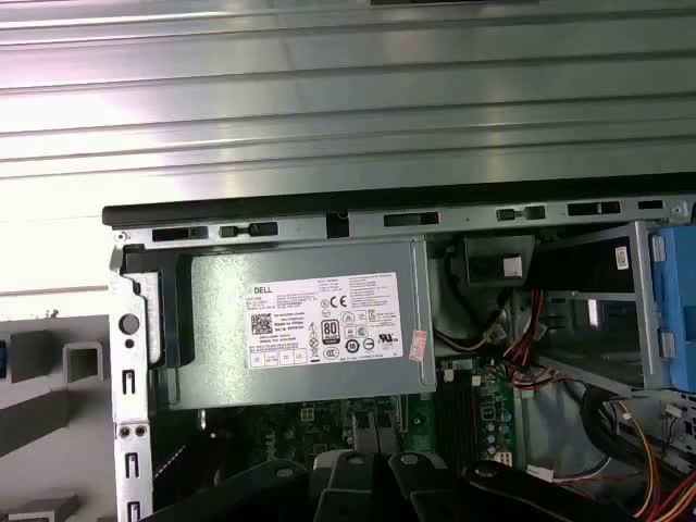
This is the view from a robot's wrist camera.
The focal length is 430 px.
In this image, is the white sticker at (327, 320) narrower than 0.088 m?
yes
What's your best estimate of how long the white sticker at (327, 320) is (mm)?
77
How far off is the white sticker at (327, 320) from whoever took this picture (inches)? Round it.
8
